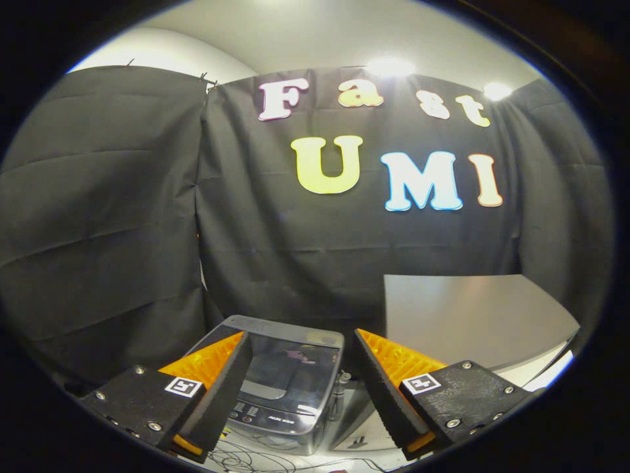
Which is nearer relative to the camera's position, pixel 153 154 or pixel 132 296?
pixel 132 296

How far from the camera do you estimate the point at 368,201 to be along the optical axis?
0.92 meters

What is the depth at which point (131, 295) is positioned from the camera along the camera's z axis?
0.57 metres

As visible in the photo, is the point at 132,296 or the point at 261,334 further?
the point at 132,296

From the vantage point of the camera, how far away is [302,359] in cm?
40.8

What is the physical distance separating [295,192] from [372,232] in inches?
15.42

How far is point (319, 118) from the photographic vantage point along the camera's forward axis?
3.027 ft

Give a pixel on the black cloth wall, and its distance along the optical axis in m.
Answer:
(338, 249), 0.927 m

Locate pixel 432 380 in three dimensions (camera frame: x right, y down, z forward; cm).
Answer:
(5.2, 7.0, 6.1)

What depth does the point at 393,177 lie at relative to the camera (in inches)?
35.16

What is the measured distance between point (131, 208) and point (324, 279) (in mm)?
886

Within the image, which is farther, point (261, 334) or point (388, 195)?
point (388, 195)

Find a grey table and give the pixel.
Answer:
(470, 315)

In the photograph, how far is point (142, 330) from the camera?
0.57 m

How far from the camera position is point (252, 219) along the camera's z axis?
0.92 metres

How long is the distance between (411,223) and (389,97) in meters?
0.77

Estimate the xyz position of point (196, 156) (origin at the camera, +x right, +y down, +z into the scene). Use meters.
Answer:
(-0.583, -0.470, 0.888)

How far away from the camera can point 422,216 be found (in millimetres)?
868

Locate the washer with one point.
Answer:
[286,387]

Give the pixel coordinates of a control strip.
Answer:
(266,414)

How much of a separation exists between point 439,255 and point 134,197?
1.32m
